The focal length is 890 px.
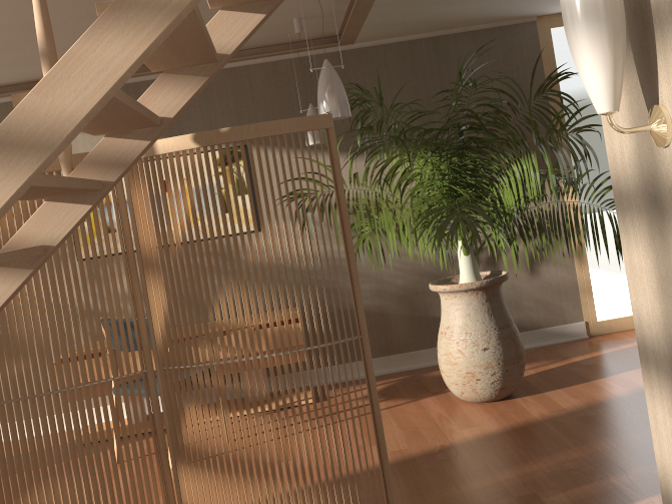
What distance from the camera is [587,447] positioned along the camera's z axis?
13.8 ft

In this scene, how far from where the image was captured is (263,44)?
20.4 feet

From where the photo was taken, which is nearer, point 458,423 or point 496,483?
point 496,483

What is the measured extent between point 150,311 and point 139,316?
0.14 feet

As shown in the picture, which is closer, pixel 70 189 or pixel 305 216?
pixel 70 189

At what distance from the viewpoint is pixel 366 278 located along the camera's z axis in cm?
650

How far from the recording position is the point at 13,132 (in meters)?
1.85

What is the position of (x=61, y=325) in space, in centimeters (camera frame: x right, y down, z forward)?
(-92, 24, 301)

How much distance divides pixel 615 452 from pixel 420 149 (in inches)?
76.7

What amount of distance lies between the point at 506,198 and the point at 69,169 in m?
2.92

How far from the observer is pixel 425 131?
17.8ft

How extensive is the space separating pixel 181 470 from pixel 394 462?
61.9 inches

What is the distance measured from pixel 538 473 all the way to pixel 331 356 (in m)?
2.71

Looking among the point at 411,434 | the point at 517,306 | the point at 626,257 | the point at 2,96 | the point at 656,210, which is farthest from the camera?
the point at 517,306

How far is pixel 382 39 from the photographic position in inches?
251

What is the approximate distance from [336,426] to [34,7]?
10.7 ft

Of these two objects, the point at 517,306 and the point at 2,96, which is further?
the point at 517,306

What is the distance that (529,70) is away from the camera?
6.48m

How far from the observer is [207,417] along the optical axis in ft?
10.1

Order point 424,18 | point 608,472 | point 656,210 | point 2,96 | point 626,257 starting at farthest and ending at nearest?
1. point 2,96
2. point 424,18
3. point 608,472
4. point 626,257
5. point 656,210

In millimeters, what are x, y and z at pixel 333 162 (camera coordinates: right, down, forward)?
(-7, -309, 3060)

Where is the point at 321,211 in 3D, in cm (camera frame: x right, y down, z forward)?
(-9, -25, 547)

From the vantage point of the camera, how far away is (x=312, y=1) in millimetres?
5080
